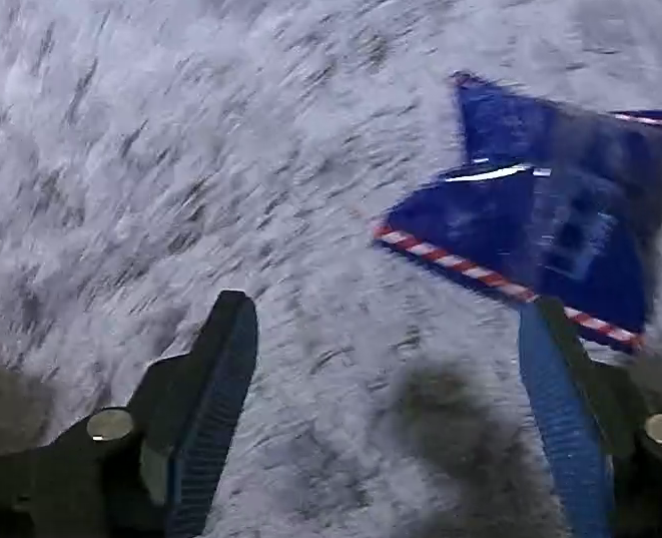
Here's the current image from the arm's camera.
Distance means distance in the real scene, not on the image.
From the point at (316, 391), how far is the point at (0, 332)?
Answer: 11.1 cm.
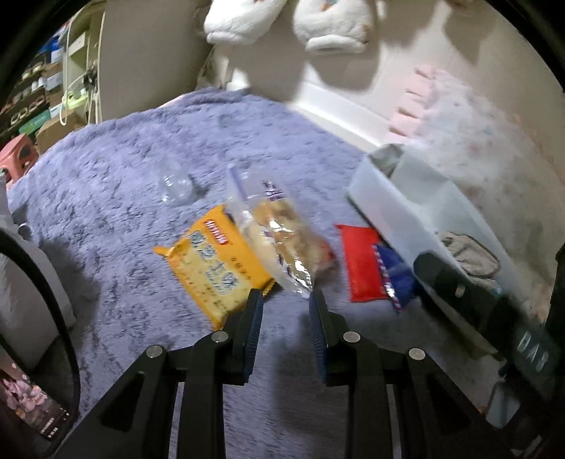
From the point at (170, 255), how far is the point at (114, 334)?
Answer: 9.3 cm.
